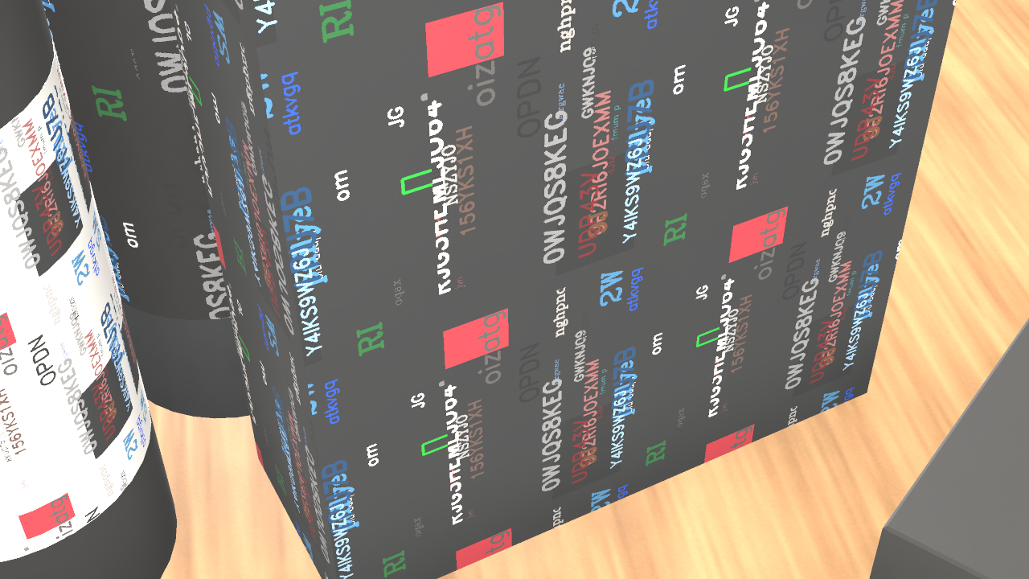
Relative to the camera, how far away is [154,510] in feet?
1.182

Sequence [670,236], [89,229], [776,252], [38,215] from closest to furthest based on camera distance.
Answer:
1. [38,215]
2. [89,229]
3. [670,236]
4. [776,252]

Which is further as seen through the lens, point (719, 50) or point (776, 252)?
point (776, 252)

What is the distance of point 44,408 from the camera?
1.004ft

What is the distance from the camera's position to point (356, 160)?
0.892 feet

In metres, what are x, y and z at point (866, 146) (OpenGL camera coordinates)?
(0.088, 0.036, -0.347)

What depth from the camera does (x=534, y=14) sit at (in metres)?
0.272

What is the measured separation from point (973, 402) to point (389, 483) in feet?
0.538

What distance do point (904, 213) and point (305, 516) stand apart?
0.178 m

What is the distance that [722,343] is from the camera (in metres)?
0.368

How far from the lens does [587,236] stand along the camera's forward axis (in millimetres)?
317

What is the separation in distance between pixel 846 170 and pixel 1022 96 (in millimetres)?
227

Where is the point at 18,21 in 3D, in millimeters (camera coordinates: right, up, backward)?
(-95, 51, -264)

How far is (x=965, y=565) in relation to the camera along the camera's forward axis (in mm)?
340

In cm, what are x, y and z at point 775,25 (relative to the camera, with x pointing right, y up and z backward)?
(5.8, 5.8, -30.6)

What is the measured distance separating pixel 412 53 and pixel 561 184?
0.179 feet

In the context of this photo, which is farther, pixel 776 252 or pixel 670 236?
pixel 776 252

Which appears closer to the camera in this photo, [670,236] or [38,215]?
[38,215]

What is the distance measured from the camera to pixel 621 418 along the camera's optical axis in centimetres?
36.6

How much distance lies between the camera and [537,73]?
28.1 cm

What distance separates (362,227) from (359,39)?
0.043 metres

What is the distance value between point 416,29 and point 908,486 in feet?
0.698

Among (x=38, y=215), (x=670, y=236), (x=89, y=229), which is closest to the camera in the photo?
(x=38, y=215)
